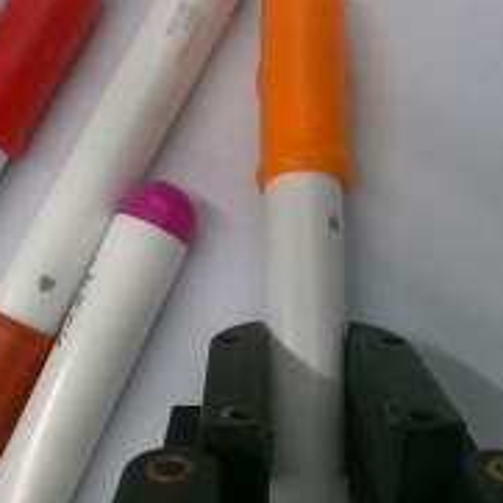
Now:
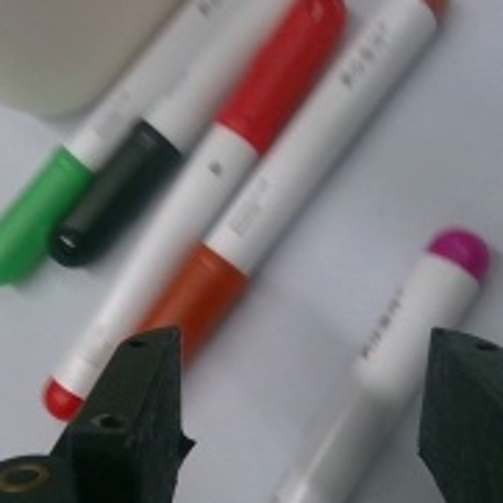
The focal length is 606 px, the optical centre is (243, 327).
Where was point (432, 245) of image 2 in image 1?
[128, 205]
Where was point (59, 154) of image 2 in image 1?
out of view
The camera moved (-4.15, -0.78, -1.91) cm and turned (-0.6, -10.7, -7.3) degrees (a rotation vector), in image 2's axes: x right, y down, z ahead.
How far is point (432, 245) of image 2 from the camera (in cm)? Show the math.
Match in image 1: (128, 205)
Lens distortion: small
Without the rotation = (128, 205) rotated by (0.6, 10.7, 7.3) degrees = (259, 194)
Shift in x = 259 - 432 = -173 px
Pixels from centre = 259 - 243 = 16 px
Depth = (focal length · move right - pixels from centre · move ahead) / shift = (606 · (-4.15) - 16 · (-1.91)) / (-173) = (-2514.9 - (-30.56)) / (-173) = -2484.34 / (-173) = 14.4 cm
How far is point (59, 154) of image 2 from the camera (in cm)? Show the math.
Match in image 1: out of view, so can't triangulate
Estimated depth ≈ 18.2 cm
